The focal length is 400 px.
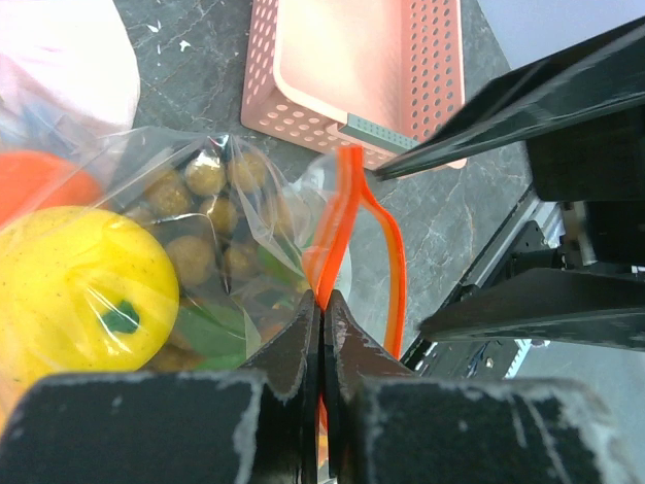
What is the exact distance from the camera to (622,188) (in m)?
0.150

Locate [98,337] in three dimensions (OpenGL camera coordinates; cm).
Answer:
(-10.4, -4.4, -18.7)

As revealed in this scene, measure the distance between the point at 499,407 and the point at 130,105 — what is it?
0.316 m

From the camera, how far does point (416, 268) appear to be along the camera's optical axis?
0.442 meters

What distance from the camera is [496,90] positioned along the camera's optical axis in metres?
0.166

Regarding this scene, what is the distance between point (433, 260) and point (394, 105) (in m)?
0.184

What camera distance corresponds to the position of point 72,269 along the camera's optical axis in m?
0.187

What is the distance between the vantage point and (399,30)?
1.612ft

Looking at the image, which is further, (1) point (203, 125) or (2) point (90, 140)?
(1) point (203, 125)

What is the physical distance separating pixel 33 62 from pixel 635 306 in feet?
1.053

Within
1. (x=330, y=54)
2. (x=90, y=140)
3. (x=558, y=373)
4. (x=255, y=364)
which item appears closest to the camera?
(x=255, y=364)

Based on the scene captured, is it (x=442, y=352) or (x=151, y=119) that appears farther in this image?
(x=442, y=352)

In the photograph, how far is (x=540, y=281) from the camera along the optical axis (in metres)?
0.171

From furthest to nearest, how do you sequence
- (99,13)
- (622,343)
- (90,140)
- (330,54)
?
1. (330,54)
2. (99,13)
3. (90,140)
4. (622,343)

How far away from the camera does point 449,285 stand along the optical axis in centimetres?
46.7

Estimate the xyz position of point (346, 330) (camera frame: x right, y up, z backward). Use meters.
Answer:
(0.006, -0.022, -0.101)

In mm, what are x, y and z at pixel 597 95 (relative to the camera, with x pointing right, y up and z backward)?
(82, 44, -118)

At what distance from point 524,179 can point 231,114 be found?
1.536 feet

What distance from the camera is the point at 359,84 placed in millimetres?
436

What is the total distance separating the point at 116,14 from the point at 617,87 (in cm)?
32.1

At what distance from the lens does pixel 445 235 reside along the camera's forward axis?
0.479 m

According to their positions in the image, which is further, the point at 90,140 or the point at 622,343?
the point at 90,140

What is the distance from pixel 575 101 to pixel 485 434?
0.412 ft
